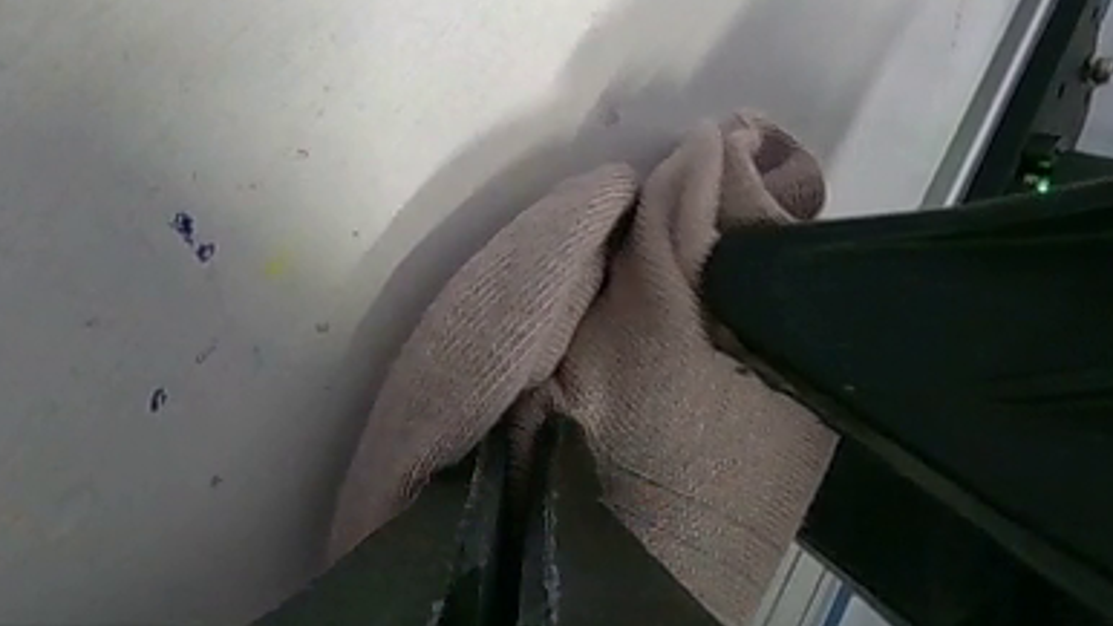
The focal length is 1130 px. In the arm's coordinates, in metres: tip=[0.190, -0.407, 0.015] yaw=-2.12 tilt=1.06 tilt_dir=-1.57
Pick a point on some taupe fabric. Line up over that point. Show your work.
Taupe fabric: at (572, 318)
Spot straight below the gripper: (527, 438)
Offset right in the image ~ 0.004 m
Offset up in the image ~ 0.016 m
Image right, in the arm's axes = (cos(yaw), sin(yaw)) = (cos(-2.12), sin(-2.12)) = (-0.522, -0.853)
Image up, in the arm's axes = (-sin(yaw), cos(yaw)) = (0.853, -0.522)
Move = offset right * image right + offset up * image up = 0.004 * (-0.522, -0.853) + 0.016 * (0.853, -0.522) = (0.012, -0.012) m
Goal = tip + move = (0.190, -0.407) + (0.012, -0.012) = (0.202, -0.419) m
Length of the move = sqrt(0.012**2 + (-0.012)**2) = 0.017 m
Lined up before the move (within 0.02 m)? 0.017 < 0.02, so yes
